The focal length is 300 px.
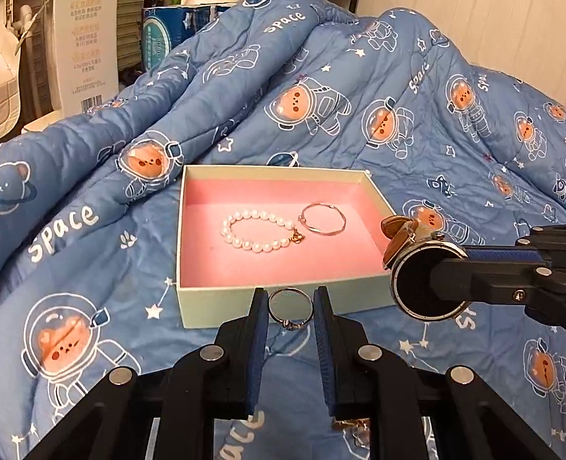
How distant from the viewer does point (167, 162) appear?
30.3 cm

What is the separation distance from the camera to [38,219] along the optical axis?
0.650 feet

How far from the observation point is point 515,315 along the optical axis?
0.842 ft

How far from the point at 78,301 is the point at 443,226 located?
1.331ft

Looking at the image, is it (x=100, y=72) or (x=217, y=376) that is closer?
(x=217, y=376)

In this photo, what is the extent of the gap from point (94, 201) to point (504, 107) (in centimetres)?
70.5

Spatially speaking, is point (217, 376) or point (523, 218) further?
point (523, 218)

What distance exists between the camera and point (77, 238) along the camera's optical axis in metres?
0.217

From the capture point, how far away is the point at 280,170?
31.0 centimetres

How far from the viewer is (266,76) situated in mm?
360

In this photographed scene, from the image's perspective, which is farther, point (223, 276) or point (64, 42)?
point (64, 42)

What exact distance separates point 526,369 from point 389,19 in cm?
53.7

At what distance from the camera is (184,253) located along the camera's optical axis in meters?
0.247

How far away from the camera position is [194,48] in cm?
38.5

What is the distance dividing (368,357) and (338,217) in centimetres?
27.2

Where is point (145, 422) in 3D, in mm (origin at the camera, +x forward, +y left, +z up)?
(64, 38, -53)

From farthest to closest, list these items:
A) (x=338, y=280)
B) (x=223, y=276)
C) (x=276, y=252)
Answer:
(x=276, y=252), (x=223, y=276), (x=338, y=280)

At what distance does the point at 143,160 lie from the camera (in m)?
0.287

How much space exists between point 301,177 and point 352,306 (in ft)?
0.495

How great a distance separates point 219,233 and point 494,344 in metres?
0.297

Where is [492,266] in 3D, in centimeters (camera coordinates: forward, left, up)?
(10.1, -8.5, -1.6)

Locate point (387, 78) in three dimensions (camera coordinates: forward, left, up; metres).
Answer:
(0.392, -0.154, 0.225)

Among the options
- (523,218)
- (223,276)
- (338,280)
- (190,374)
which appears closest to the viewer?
(190,374)
